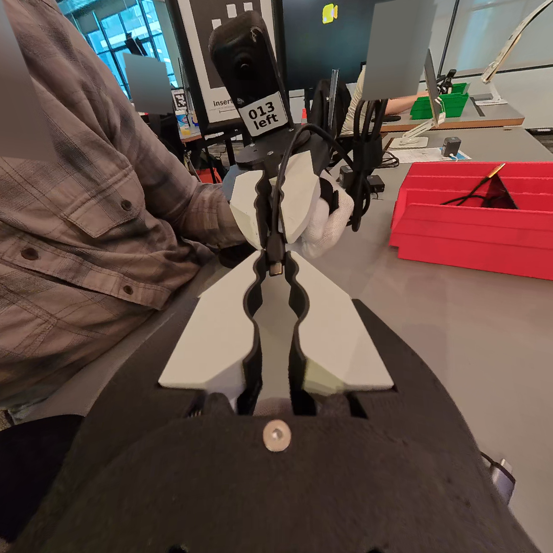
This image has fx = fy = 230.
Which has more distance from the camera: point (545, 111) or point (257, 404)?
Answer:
Point (545, 111)
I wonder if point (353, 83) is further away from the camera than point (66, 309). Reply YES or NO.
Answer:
YES
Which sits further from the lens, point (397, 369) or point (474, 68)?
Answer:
Point (474, 68)
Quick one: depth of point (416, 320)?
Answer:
29.7cm
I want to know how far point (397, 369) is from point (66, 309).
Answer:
32.6cm
